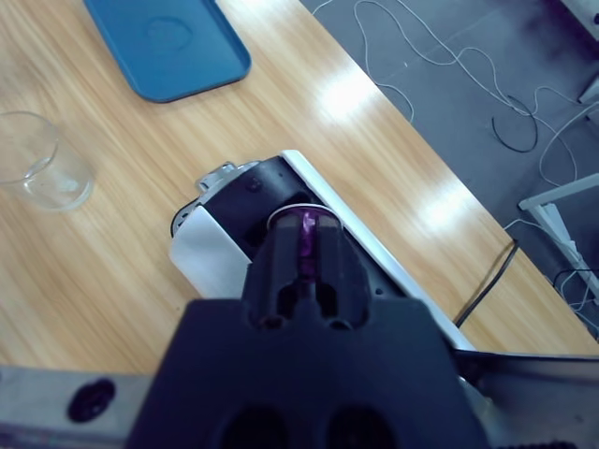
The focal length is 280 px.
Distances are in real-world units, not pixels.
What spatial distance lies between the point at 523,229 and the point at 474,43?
4.250 feet

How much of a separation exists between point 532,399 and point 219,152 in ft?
1.233

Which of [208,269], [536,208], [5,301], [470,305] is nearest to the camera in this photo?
[208,269]

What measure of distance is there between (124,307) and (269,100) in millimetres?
329

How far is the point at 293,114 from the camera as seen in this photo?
41.3 centimetres

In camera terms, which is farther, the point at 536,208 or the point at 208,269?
the point at 536,208

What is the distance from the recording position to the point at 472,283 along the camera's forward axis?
420 millimetres

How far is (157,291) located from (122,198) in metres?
0.117

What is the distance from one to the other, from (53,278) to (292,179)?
0.299 meters

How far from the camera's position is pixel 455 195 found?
1.493 ft

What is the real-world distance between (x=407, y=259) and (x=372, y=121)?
0.749 feet

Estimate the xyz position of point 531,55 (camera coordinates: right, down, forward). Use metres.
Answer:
(1.637, -1.327, 1.969)

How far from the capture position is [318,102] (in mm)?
430

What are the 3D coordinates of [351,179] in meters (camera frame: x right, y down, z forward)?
(0.066, -0.086, 0.410)

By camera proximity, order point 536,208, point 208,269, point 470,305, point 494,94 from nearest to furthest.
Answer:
1. point 208,269
2. point 470,305
3. point 536,208
4. point 494,94

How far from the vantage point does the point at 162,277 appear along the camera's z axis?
0.312 m

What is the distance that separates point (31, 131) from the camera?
10.55 inches

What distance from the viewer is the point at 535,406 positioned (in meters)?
0.092

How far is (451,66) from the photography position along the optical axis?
170.1 centimetres

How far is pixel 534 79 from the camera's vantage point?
6.215 feet

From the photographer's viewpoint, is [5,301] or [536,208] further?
[536,208]

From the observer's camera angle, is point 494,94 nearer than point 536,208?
No

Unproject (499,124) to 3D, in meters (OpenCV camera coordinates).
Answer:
(1.163, -0.680, 1.668)
